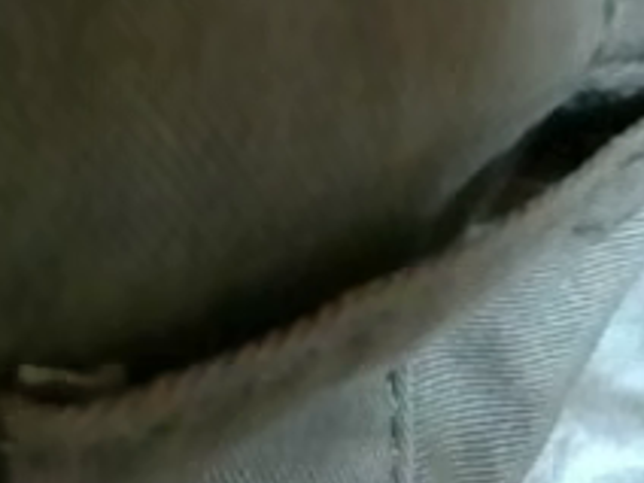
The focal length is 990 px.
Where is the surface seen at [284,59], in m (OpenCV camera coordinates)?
(-0.003, -0.013, 0.069)

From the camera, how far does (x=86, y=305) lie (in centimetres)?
6.6

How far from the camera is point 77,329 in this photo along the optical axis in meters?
0.066

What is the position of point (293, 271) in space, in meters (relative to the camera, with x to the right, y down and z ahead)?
(-0.002, 0.002, 0.072)

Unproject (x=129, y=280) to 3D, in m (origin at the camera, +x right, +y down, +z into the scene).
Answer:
(-0.013, 0.003, 0.067)

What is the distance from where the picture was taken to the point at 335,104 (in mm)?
71

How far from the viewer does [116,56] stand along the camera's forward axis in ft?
0.209

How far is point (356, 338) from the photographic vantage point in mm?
69

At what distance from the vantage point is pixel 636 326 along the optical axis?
300 millimetres

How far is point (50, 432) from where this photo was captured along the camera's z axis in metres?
0.062

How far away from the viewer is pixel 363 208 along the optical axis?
0.074 metres

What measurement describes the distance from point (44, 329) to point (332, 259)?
0.070 ft

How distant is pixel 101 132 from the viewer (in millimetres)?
64
